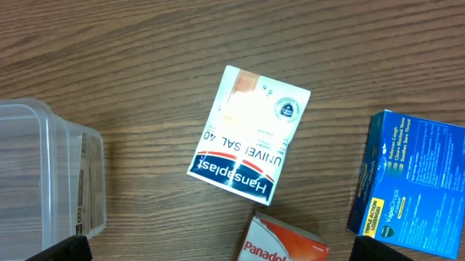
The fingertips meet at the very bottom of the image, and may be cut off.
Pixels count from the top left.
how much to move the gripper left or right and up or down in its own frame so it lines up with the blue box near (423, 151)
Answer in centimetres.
17.6 centimetres right, 2.6 centimetres down
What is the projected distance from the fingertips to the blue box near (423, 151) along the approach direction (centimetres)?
about 14.0 centimetres
